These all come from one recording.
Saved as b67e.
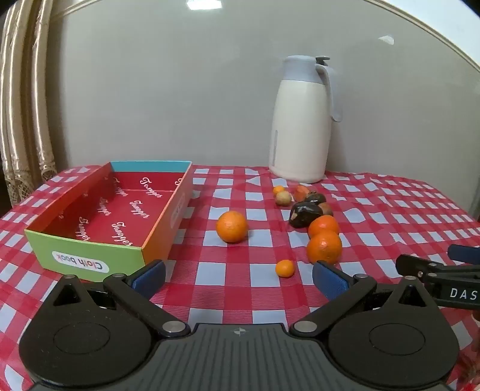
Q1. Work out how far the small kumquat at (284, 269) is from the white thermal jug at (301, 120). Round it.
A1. Around 0.30 m.

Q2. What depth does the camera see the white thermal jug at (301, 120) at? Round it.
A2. Somewhere near 0.40 m.

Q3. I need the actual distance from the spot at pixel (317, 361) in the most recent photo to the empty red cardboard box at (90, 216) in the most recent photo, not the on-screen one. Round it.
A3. Estimated: 0.37 m.

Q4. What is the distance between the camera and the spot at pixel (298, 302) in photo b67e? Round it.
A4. The camera is 0.20 m from the spot at pixel (298, 302) in photo b67e.

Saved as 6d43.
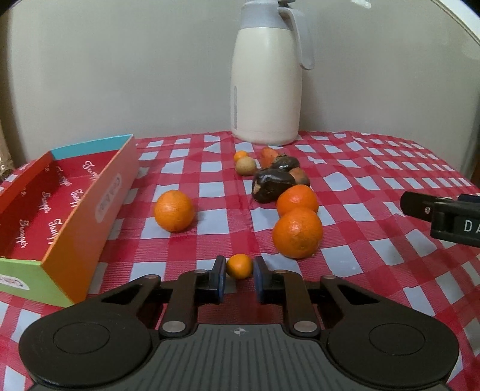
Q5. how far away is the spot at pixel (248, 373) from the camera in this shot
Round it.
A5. Estimated at 0.04 m.

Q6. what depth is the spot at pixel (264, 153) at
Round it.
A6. Somewhere near 0.31 m.

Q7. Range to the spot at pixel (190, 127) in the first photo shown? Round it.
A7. That's 0.55 m.

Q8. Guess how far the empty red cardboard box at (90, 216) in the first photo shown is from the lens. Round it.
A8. It's about 0.30 m away.

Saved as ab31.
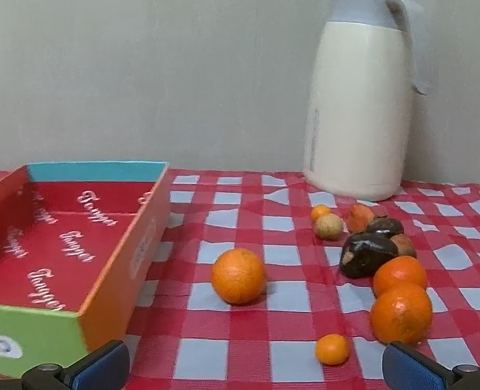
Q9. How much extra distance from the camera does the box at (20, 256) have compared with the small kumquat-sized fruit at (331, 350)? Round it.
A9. Depth difference is 0.10 m.

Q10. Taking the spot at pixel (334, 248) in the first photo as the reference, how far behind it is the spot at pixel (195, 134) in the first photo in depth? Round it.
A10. Roughly 0.33 m farther from the camera.

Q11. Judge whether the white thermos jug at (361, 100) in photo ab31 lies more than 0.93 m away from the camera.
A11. No

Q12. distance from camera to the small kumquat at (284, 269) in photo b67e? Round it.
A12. That's 0.22 m.

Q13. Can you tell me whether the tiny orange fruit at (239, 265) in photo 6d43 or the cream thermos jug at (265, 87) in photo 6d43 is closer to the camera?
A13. It's the tiny orange fruit.

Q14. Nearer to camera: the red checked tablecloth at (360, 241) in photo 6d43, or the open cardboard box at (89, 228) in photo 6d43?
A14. Should be the open cardboard box.

